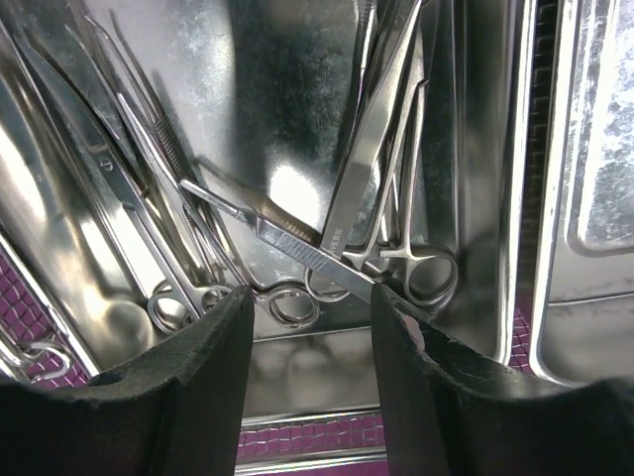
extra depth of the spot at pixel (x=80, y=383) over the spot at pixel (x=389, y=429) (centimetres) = 5.1
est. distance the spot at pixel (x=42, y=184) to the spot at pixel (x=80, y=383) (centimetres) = 7.6
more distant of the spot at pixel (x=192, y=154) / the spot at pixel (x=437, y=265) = spot at pixel (x=437, y=265)
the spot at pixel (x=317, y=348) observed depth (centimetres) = 21.3
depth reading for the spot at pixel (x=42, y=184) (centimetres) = 16.0
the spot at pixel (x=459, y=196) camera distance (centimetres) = 17.2
